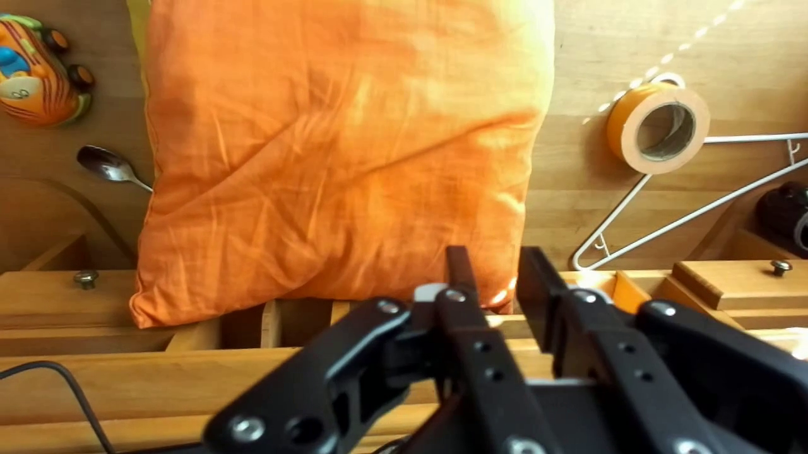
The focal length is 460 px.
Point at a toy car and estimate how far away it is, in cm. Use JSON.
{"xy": [35, 72], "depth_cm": 50.8}
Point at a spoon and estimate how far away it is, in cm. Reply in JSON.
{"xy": [103, 162], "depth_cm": 58.9}
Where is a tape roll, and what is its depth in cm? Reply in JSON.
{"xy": [659, 130], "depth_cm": 66.6}
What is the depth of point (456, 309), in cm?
12.1
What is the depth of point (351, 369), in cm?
9.8
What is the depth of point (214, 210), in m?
0.394
